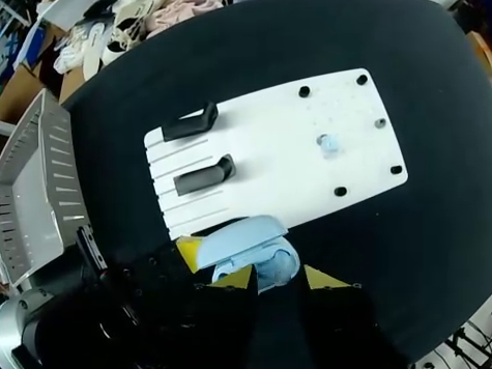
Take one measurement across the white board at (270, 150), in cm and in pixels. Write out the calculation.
Actual size ≈ 15.9 cm
Opposite edges: (253, 92), (294, 225)
Size in pixels = √((294 - 253)² + (225 - 92)²) = 139 px
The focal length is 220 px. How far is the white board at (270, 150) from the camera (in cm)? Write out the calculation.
Depth = focal length × actual size / size in pixels = 220 × 15.9 / 139 = 25.2 cm
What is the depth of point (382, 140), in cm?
24.6
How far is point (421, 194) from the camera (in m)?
0.257
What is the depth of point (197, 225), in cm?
23.1
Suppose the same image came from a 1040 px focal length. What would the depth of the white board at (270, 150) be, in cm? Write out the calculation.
Depth = focal length × actual size / size in pixels = 1040 × 15.9 / 139 = 119.0 cm
